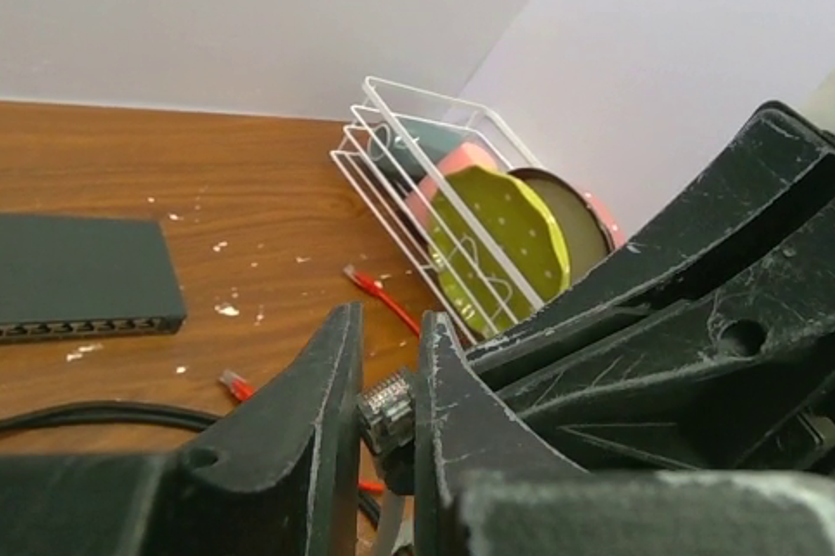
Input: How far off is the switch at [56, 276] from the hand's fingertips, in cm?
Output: 42.3 centimetres
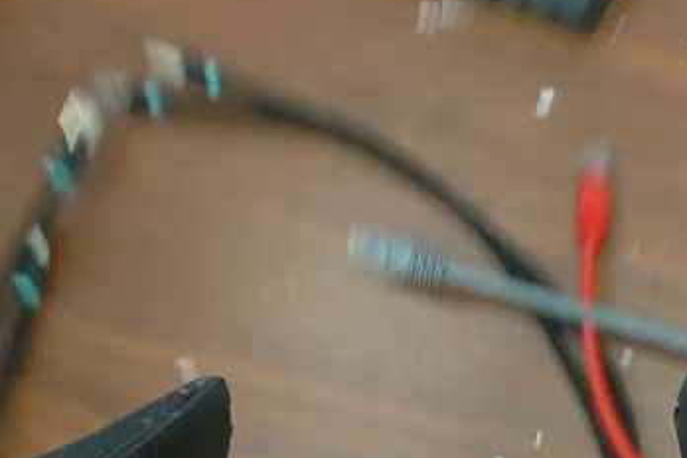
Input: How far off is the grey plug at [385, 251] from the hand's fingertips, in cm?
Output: 19.9 centimetres
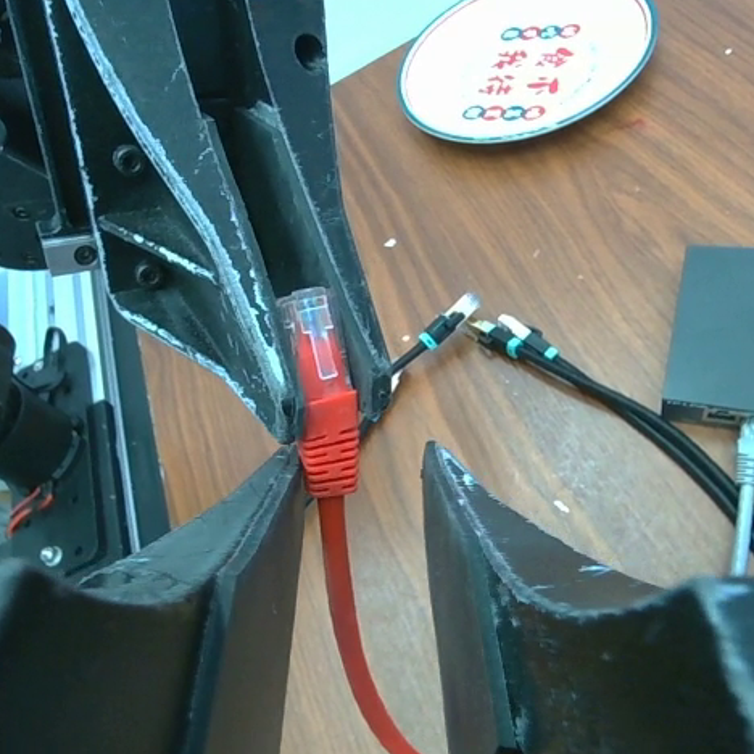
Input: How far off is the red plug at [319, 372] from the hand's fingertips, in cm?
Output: 3.3 centimetres
